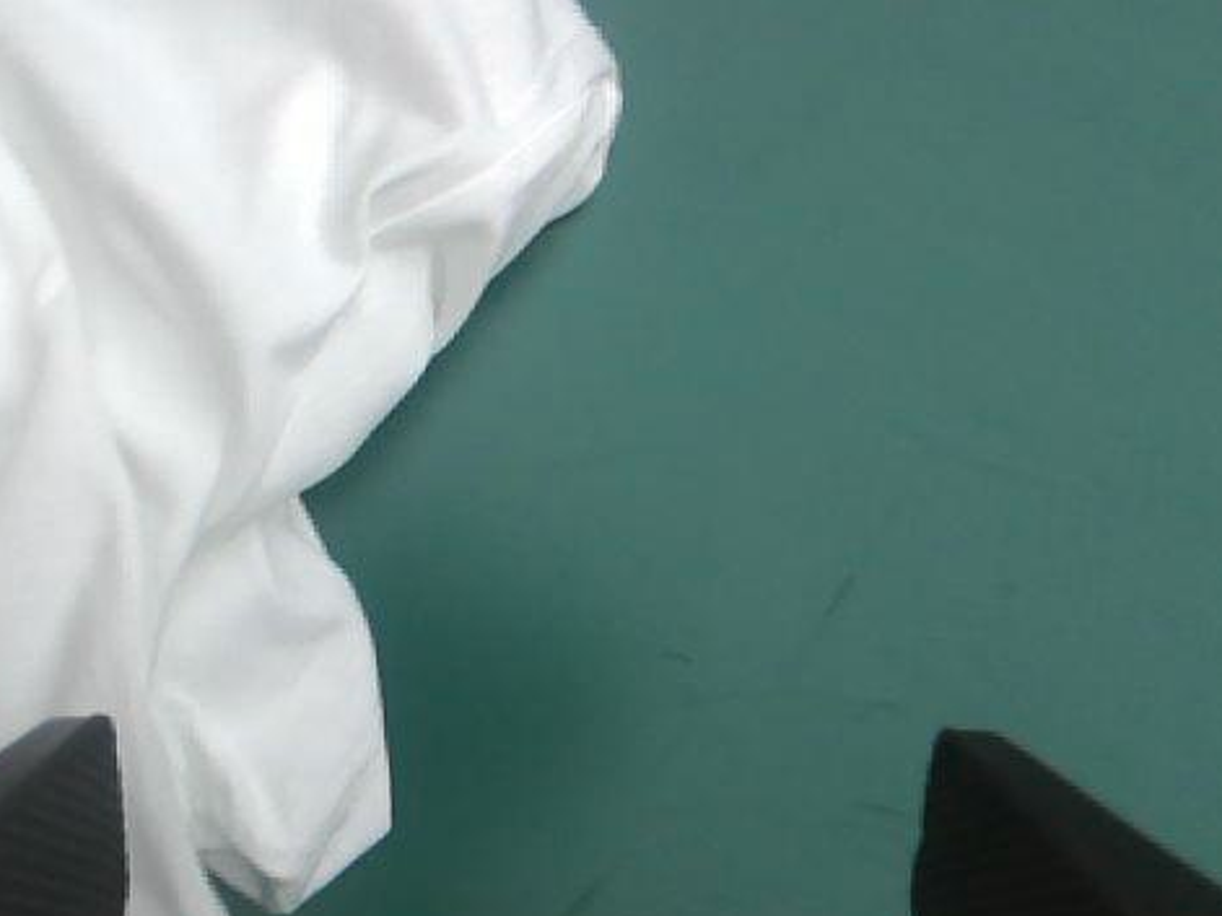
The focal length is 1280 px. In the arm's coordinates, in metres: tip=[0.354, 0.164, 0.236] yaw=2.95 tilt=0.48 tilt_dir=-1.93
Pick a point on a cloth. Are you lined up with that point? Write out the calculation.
Cloth: pixel (86, 219)
Spot straight below the gripper: (450, 707)
Error right in the image ≈ -0.074 m
Error up in the image ≈ 0.093 m
Image right, in the arm's axes = (cos(yaw), sin(yaw)) = (cos(2.95), sin(2.95)) = (-0.982, 0.190)
Image up, in the arm's axes = (-sin(yaw), cos(yaw)) = (-0.190, -0.982)
Move = error right × image right + error up × image up = -0.074 × (-0.982, 0.190) + 0.093 × (-0.190, -0.982) = (0.055, -0.105) m
Target = tip + move = (0.354, 0.164) + (0.055, -0.105) = (0.409, 0.059) m
Length of the move = √(0.055² + (-0.105)²) = 0.119 m
Lined up (within 0.02 m)? 0.119 ≥ 0.02, so no
